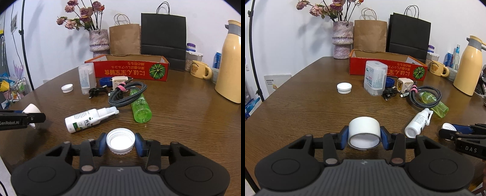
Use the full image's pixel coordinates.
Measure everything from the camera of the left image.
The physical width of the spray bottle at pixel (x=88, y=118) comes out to 29 millimeters.
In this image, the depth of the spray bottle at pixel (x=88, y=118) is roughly 184 millimeters.
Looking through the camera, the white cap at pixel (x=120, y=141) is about 138 millimeters away.
